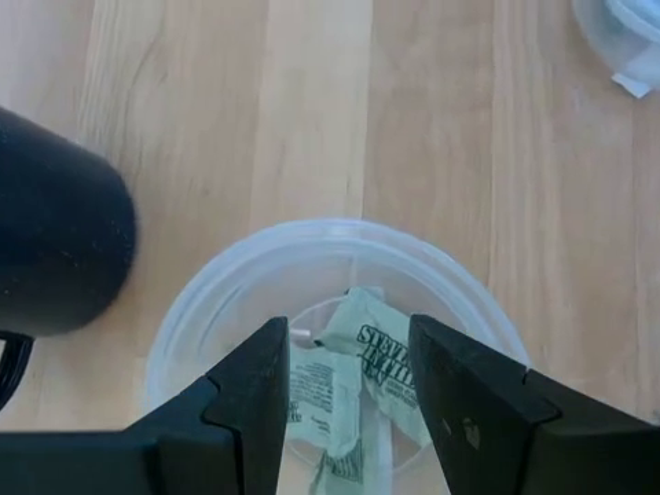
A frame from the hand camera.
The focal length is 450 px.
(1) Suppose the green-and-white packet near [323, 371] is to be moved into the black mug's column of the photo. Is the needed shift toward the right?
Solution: no
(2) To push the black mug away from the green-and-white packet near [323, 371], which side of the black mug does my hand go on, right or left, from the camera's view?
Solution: right
